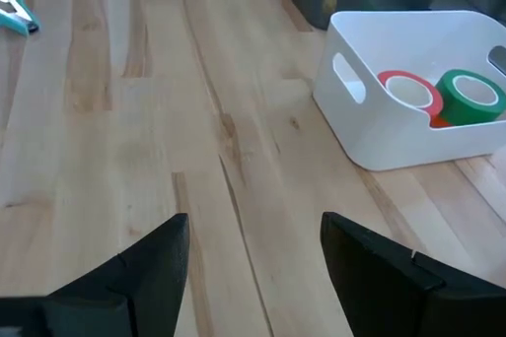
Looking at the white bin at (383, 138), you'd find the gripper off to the left in this shot.
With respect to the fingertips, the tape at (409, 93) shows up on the right side of the frame.
